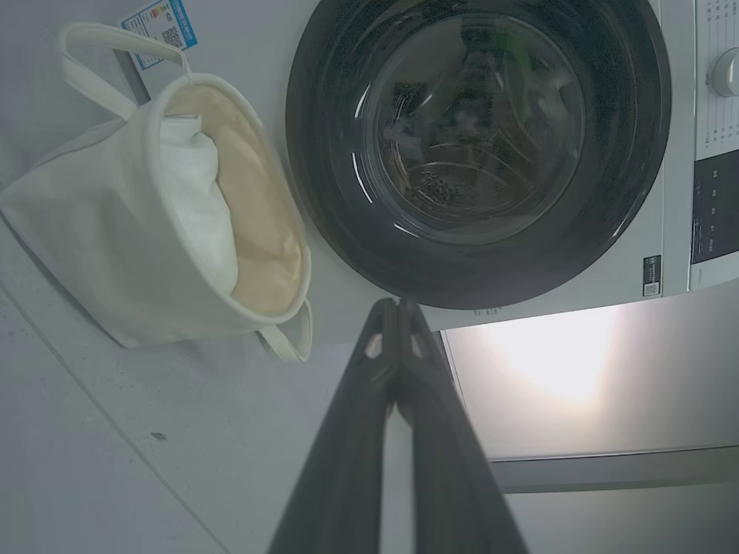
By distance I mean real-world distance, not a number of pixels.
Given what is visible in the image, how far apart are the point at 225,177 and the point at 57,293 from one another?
260mm

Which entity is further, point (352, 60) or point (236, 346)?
point (236, 346)

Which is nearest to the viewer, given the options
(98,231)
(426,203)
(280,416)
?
(98,231)

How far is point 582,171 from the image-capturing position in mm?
474

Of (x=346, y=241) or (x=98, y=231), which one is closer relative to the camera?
(x=98, y=231)

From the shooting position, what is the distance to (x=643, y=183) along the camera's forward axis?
0.437 meters

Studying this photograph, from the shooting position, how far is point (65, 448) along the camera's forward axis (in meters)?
0.465

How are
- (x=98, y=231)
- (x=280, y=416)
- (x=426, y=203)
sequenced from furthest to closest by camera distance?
(x=280, y=416)
(x=426, y=203)
(x=98, y=231)

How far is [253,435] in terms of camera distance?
0.768m

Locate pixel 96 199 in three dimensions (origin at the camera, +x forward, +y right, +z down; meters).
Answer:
(0.378, -0.260, -0.074)

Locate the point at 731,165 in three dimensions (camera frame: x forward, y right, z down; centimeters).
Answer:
(43.1, 46.5, -14.3)

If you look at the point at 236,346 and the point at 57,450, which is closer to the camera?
the point at 57,450

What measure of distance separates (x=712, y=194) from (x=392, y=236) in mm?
441

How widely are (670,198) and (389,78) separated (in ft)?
1.374

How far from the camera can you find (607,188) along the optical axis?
1.507 ft

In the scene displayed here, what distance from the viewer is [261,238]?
2.033 ft

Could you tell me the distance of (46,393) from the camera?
45.6 cm

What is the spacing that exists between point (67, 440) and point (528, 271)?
623mm

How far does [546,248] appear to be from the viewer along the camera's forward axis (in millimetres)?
522

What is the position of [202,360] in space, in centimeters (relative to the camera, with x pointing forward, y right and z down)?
(68.0, -28.5, 14.4)

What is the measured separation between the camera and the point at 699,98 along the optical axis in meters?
0.408

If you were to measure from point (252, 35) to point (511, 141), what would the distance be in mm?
385

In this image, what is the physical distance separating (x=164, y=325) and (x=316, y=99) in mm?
352
